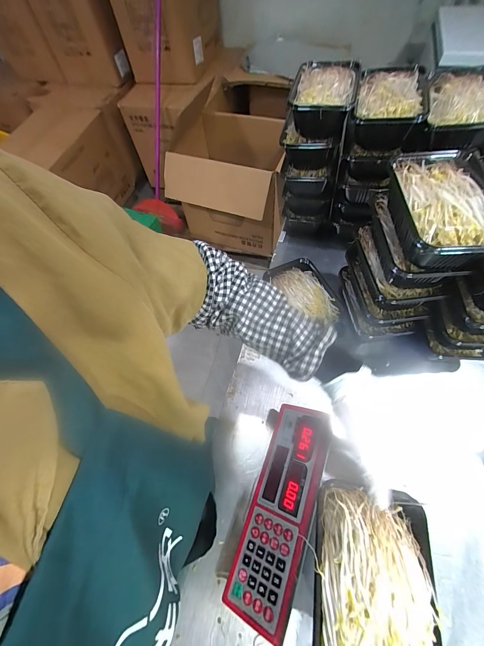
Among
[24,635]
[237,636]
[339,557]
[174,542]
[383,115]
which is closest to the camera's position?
[24,635]

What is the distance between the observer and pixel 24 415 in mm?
121

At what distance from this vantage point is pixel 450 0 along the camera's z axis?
132.3 cm

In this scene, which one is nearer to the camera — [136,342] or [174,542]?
[136,342]

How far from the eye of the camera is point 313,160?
58.3cm

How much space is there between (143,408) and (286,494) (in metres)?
0.33

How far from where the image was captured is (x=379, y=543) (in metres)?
0.29

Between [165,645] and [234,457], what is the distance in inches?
13.42

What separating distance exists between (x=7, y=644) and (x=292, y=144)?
0.70m

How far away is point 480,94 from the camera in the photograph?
0.46 m

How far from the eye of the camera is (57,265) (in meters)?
0.15

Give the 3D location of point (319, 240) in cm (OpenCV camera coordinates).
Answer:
(21.5, -22.8, 77.8)

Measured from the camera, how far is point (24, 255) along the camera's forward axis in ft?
0.47

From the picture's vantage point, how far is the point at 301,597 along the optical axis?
1.142ft

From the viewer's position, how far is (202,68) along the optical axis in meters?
1.63

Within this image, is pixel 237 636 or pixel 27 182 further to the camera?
pixel 237 636

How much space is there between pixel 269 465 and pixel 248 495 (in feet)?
0.23

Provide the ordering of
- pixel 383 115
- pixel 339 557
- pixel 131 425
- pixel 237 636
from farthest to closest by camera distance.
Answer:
pixel 383 115 → pixel 237 636 → pixel 339 557 → pixel 131 425

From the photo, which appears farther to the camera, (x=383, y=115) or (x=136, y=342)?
(x=383, y=115)

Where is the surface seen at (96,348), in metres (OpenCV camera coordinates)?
(-0.095, 0.017, 0.182)

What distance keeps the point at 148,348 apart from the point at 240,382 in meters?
0.41

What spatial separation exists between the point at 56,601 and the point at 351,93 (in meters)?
0.73

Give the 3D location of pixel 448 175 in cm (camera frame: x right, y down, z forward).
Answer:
(28.0, -20.1, 37.9)
